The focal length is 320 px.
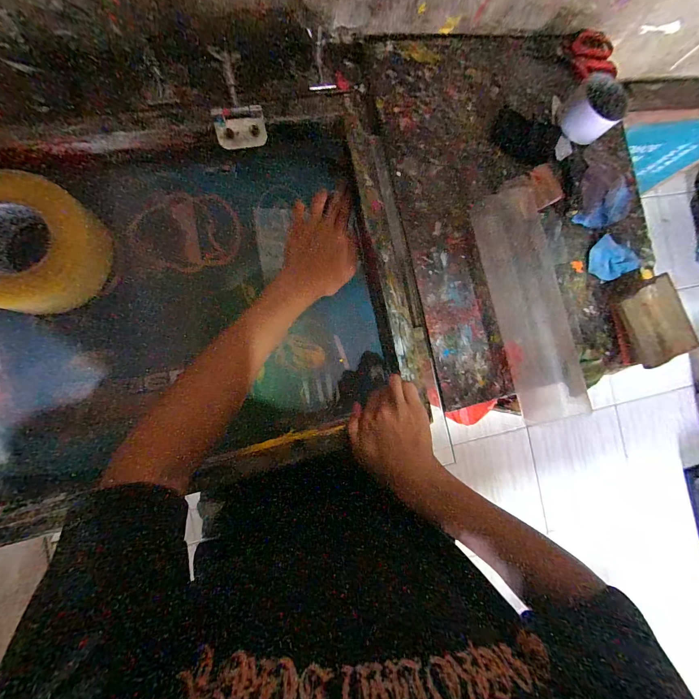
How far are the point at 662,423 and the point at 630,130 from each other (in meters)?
1.03

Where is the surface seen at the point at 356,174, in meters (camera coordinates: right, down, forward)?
(0.009, -0.233, 0.426)

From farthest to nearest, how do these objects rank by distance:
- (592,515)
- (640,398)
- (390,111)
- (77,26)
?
(592,515) > (640,398) > (390,111) > (77,26)

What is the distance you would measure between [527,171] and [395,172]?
8.51 inches

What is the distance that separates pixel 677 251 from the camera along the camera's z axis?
140.6cm

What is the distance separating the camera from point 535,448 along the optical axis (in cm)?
123.4

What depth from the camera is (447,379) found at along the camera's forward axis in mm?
473

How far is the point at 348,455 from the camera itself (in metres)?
0.40

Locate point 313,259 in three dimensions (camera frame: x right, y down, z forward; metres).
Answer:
(-0.049, -0.124, 0.441)

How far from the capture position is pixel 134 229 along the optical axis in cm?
40.4

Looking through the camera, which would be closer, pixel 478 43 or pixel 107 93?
pixel 107 93

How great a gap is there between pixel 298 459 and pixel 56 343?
327mm

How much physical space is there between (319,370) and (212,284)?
0.600 ft

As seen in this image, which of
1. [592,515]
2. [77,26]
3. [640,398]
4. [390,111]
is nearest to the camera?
[77,26]

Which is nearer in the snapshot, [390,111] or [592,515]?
[390,111]

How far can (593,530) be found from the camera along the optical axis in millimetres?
1508

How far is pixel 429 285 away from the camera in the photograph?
478 millimetres

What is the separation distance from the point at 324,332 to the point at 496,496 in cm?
100.4

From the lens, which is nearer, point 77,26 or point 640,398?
point 77,26

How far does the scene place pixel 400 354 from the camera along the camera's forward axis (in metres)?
0.42

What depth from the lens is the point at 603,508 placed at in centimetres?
139.7

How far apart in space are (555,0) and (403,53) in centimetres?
24.0

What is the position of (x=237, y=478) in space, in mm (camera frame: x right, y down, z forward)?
(-136, 155, 388)
